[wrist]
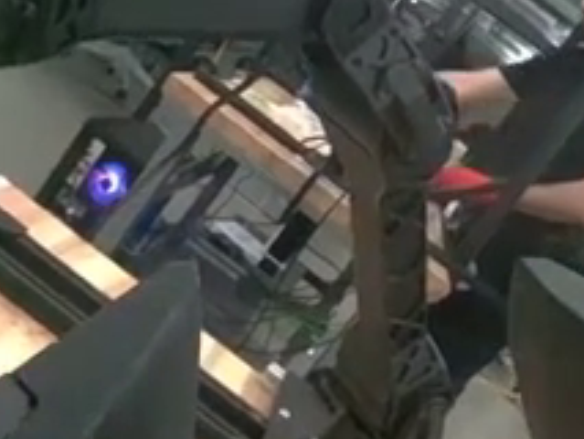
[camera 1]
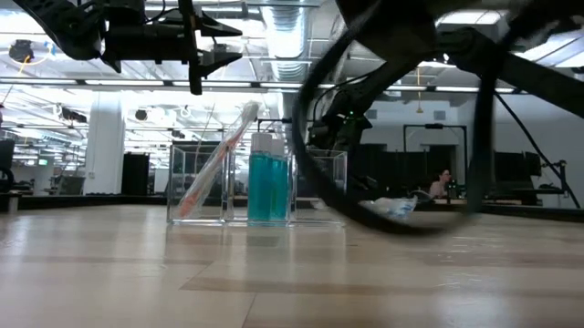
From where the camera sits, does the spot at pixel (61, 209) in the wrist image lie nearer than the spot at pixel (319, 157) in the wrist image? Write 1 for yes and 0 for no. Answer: 0
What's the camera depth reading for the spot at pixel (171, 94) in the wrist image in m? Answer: approx. 1.96m
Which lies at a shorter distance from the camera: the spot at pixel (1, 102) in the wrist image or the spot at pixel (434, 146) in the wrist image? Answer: the spot at pixel (434, 146) in the wrist image
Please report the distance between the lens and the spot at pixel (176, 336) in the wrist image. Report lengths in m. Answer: approx. 0.09m
